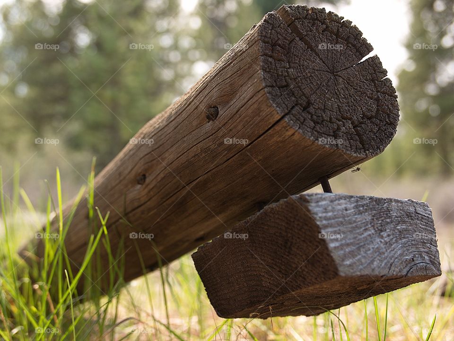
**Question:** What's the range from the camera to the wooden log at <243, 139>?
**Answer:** Approx. 28.8 inches

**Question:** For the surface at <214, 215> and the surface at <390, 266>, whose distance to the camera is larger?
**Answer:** The surface at <214, 215>

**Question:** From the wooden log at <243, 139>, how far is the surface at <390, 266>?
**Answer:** Approx. 10.0 inches

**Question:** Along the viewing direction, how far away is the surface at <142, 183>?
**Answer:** Approx. 37.1 inches

